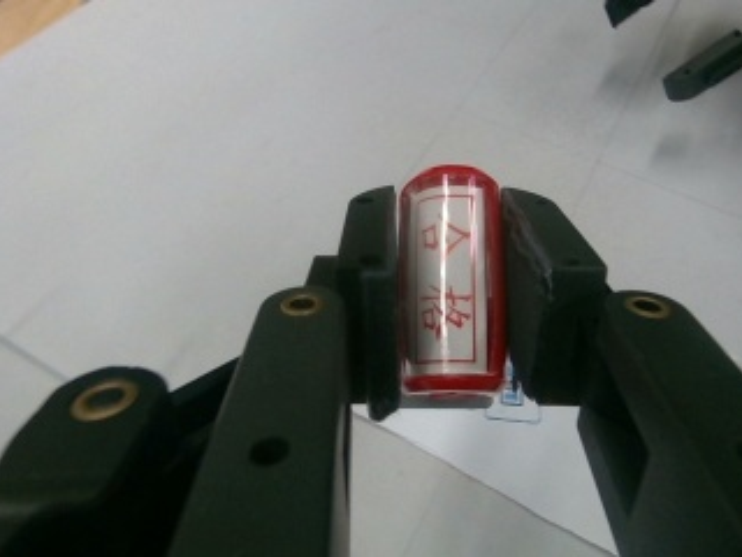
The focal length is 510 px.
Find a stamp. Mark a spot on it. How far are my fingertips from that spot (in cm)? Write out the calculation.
Where the fingertips would meet: at (435, 256), depth ~ 10.8 cm
Stamp: at (450, 279), depth ~ 10.1 cm
Forward = object depth - fingertip depth = 10.1 - 10.8 = -0.7 cm
Right of the fingertips ~ 0.3 cm
Down from the fingertips ~ 0.5 cm
Distance = sqrt(forward**2 + right**2 + down**2) = sqrt((-0.7)**2 + 0.3**2 + 0.5**2) = 0.9 cm
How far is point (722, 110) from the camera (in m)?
0.318
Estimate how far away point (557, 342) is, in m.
0.086
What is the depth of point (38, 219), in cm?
27.3
